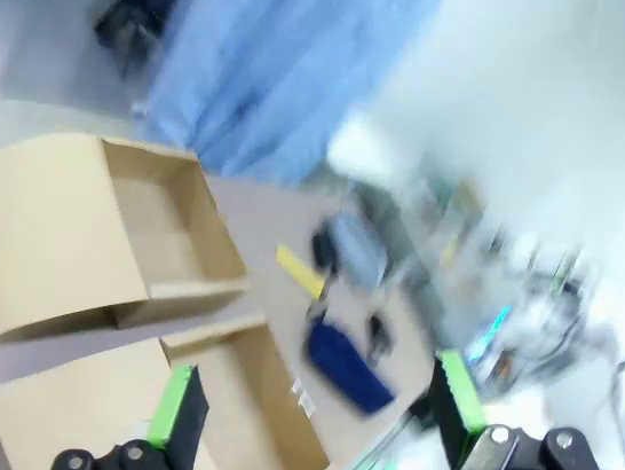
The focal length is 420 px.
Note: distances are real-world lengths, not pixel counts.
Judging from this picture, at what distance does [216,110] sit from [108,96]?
1.31 meters

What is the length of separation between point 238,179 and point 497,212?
3.20 m

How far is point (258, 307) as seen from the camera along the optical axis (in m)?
0.70

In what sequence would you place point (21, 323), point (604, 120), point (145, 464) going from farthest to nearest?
1. point (604, 120)
2. point (21, 323)
3. point (145, 464)

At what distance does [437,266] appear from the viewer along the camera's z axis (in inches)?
82.96

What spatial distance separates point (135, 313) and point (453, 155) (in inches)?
149.15

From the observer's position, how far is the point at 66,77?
5.125ft

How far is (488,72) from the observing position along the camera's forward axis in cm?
335.1

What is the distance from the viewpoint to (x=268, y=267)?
2.568 feet

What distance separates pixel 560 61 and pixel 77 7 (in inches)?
157.91

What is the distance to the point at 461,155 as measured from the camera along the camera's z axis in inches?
147.34

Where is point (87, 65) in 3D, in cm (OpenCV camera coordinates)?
(-109.0, -83.6, 170.6)

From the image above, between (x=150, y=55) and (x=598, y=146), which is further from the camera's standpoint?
(x=598, y=146)

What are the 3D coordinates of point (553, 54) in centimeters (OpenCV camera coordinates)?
(230.0, -175.7, 326.1)

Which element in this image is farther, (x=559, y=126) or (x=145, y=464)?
(x=559, y=126)

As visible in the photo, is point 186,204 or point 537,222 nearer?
point 186,204

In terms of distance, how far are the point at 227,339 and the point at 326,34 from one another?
56.2cm

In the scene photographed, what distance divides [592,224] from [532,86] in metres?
1.42

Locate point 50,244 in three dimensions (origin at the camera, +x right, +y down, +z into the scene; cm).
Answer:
(-27.9, 0.7, 38.3)

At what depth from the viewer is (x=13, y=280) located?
339 millimetres

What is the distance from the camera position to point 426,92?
11.168 ft

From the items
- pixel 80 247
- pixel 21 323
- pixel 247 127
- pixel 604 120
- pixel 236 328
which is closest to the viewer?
pixel 21 323

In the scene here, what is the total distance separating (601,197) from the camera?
3.00 m
